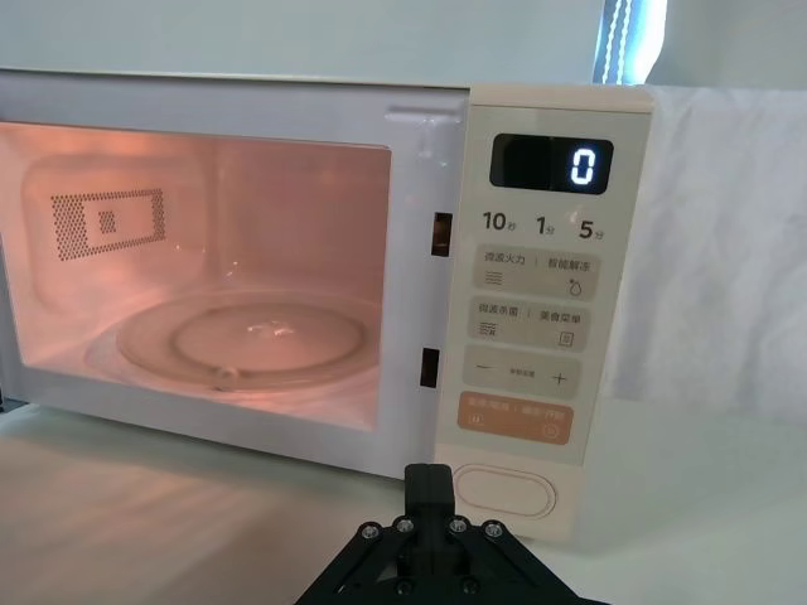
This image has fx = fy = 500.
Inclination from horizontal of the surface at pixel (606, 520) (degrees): 0
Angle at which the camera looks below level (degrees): 17
